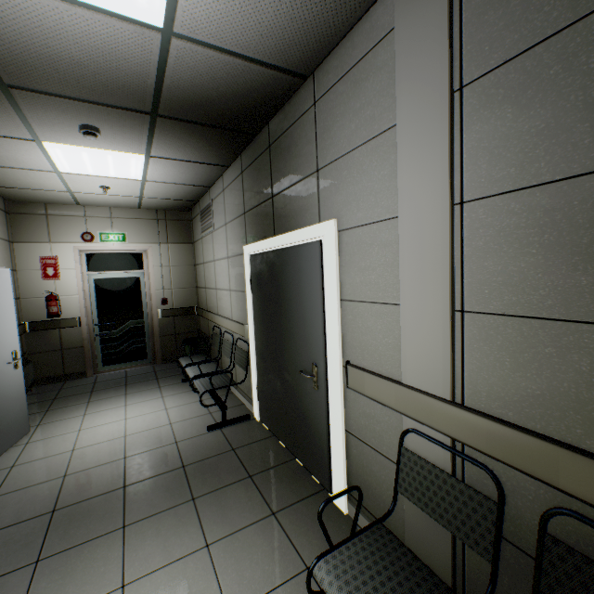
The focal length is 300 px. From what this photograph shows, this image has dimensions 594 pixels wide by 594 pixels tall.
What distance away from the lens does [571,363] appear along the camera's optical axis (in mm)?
1039

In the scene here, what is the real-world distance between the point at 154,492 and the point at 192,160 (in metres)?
3.58

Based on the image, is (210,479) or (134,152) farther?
(134,152)

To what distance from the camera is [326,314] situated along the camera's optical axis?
2244mm

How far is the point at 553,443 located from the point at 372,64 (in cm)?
203

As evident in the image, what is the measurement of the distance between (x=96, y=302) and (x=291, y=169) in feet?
17.5

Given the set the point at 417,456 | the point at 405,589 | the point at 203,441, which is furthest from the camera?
the point at 203,441

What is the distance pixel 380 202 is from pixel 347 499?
216 cm

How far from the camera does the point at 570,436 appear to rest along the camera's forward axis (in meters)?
1.06

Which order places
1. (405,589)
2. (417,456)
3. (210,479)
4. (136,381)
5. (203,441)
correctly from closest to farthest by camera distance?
(405,589)
(417,456)
(210,479)
(203,441)
(136,381)

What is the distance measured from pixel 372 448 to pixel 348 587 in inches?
31.0

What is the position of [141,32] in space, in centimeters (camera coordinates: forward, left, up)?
(175, 92, 156)

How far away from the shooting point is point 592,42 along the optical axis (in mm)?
929

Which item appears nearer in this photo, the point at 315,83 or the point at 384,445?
the point at 384,445

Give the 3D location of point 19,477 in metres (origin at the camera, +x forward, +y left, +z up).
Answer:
(2.86, 2.68, -1.74)

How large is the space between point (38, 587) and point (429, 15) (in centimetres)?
378

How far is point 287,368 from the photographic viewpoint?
2.91 meters

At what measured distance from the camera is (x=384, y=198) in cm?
171

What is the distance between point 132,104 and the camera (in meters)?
2.47

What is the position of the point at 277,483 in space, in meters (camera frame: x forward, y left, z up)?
(2.61, 0.17, -1.64)

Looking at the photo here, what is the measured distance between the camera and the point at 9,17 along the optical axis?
161 cm

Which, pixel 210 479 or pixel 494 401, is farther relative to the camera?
pixel 210 479

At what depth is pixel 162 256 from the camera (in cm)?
638
